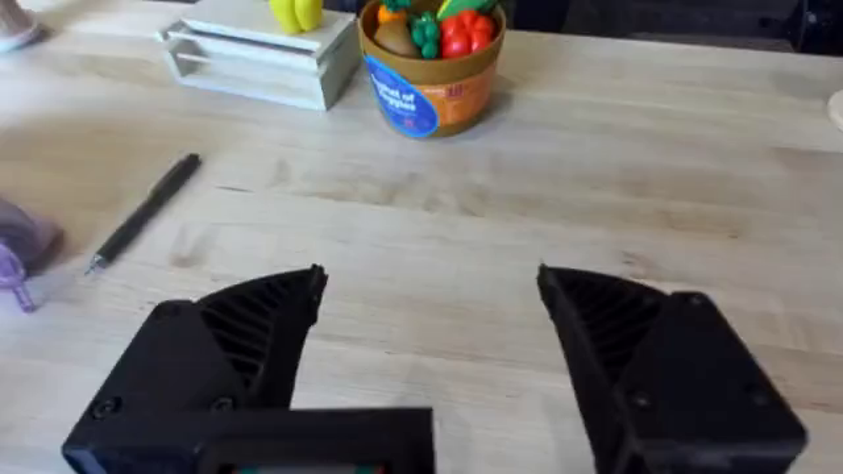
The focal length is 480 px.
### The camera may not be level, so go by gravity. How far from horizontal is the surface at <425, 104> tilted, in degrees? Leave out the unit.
81

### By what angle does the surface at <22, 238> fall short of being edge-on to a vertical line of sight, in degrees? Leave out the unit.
1

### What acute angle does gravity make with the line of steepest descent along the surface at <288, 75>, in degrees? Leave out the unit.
5

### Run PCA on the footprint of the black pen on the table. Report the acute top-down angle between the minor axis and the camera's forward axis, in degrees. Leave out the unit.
67

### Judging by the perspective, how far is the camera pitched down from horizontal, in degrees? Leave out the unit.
55

